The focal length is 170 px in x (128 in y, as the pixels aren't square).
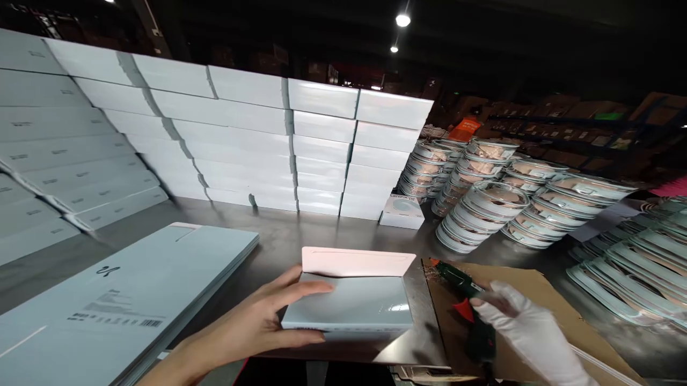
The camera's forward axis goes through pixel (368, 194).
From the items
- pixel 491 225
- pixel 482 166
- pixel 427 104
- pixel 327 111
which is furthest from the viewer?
pixel 482 166

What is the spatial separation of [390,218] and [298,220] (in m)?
0.335

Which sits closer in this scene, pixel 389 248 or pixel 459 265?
pixel 459 265

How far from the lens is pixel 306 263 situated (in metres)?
0.215

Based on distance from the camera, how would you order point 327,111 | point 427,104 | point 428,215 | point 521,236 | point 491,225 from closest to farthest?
point 427,104 < point 327,111 < point 491,225 < point 521,236 < point 428,215

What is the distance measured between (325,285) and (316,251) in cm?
6.0

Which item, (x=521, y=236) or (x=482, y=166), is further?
(x=521, y=236)

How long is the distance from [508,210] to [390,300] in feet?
1.199

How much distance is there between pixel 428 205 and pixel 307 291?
708 millimetres

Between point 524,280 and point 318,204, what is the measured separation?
63.2 centimetres

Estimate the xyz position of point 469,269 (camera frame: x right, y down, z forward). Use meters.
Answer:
(0.268, 0.264, 0.453)

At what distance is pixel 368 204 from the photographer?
0.547 meters

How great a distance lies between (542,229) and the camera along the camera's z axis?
0.560 meters

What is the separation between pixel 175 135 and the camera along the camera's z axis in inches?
16.38

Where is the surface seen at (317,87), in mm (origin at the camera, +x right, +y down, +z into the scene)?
(-98, -273, 326)

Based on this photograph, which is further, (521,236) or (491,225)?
(521,236)

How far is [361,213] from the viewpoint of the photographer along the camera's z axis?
581 millimetres

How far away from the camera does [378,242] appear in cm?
65.2

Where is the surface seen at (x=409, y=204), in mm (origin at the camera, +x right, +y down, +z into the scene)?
(151, 49, 629)

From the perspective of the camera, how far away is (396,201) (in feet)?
2.111

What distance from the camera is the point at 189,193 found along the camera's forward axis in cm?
56.4

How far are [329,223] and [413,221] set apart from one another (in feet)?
0.982

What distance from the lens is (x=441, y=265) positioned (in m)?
0.407
